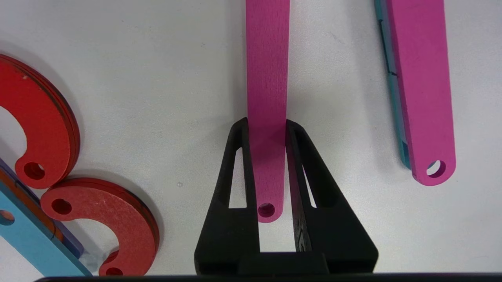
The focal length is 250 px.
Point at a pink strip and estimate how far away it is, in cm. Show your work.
Pixel: (267, 12)
Edge pixels: (248, 111), (286, 111)
Size in the image = 286 - 248 = 38 px
Physical size ~ 1.6 cm
Distance from the camera = focal length * physical size / size in the image = 250 * 1.6 / 38 = 10.5 cm
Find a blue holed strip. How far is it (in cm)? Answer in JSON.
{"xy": [403, 147], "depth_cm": 12.6}
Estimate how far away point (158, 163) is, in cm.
13.0
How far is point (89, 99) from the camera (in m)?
0.12
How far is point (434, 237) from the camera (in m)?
0.15
